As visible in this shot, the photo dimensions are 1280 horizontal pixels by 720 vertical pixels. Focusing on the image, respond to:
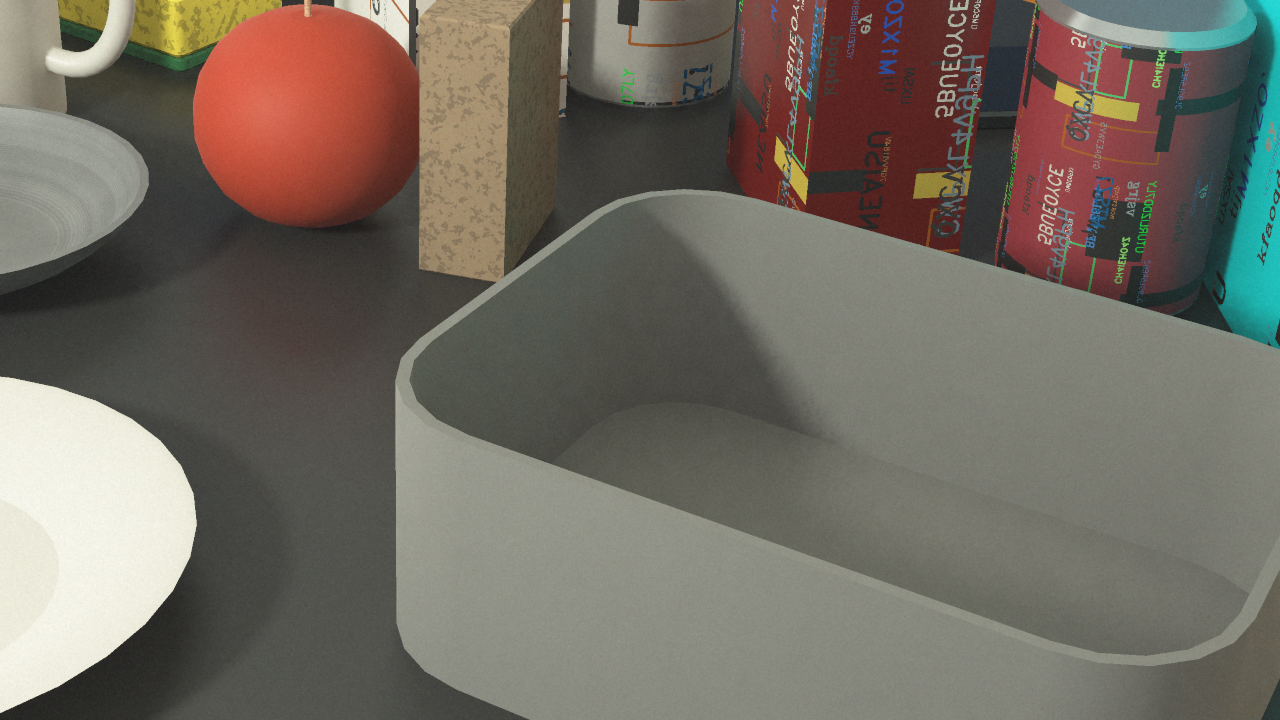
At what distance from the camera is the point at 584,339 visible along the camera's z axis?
627mm

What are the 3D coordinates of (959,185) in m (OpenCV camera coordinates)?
(0.115, -0.063, 0.749)

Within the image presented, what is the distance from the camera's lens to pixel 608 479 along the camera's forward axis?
2.050ft

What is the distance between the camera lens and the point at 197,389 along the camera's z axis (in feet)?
2.17

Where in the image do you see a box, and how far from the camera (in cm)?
(487, 132), 70.6 cm

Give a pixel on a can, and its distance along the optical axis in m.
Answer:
(1124, 145), 0.694 m

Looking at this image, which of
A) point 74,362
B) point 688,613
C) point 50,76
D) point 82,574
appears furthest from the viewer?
point 50,76

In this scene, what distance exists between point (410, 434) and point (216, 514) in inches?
4.38

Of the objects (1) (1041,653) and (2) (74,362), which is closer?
(1) (1041,653)

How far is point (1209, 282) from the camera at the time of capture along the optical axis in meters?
0.76

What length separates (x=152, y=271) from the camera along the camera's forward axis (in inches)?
28.67

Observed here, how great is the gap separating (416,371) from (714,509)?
0.12m

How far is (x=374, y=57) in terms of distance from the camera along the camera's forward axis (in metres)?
0.73

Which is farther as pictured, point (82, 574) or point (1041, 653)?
point (82, 574)

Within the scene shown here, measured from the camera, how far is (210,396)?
0.66m

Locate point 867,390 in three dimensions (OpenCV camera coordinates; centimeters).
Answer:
(6.9, 0.9, 63.4)

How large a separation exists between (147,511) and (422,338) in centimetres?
9.8

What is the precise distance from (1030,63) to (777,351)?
15.2 cm

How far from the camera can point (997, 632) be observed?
0.45 metres
